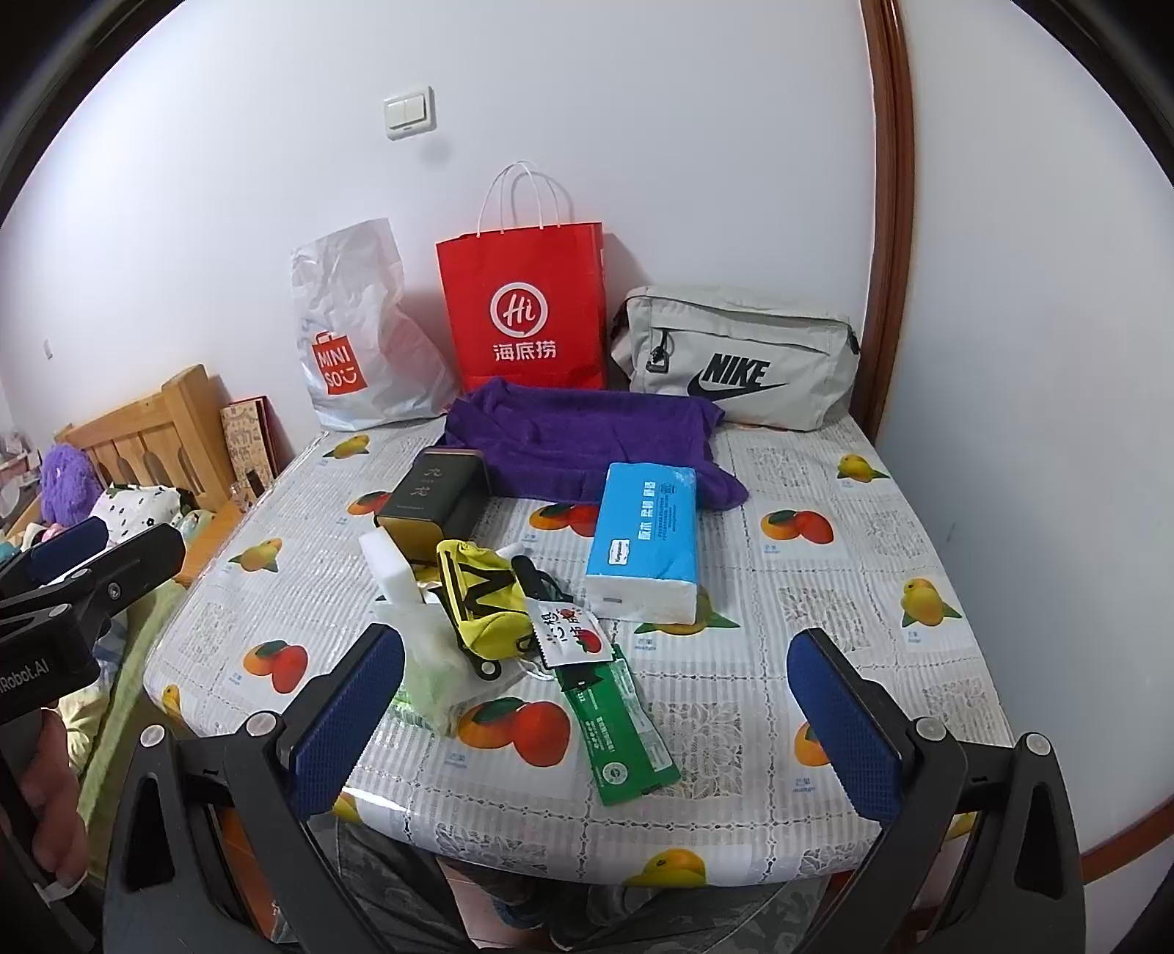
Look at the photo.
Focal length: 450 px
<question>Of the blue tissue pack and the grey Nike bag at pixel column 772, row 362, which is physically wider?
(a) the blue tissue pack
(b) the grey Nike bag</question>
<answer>(b) the grey Nike bag</answer>
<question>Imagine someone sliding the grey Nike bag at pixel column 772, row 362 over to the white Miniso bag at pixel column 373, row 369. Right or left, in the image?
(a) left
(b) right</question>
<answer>(a) left</answer>
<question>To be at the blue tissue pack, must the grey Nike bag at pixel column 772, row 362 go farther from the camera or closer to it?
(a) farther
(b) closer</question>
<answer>(b) closer</answer>
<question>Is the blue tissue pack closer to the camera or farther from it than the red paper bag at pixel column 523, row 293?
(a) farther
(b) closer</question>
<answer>(b) closer</answer>
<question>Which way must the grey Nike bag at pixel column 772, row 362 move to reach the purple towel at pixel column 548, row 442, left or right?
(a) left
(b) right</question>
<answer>(a) left</answer>
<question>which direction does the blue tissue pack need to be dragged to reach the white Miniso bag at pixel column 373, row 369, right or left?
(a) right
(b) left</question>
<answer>(b) left</answer>
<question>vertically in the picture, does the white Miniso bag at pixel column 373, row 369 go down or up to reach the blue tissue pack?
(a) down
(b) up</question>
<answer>(a) down</answer>
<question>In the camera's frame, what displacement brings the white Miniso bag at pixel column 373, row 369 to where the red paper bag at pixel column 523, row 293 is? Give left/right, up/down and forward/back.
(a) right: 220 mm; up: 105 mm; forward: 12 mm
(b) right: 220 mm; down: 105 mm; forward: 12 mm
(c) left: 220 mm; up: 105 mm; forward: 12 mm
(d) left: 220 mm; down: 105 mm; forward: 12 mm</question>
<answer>(a) right: 220 mm; up: 105 mm; forward: 12 mm</answer>
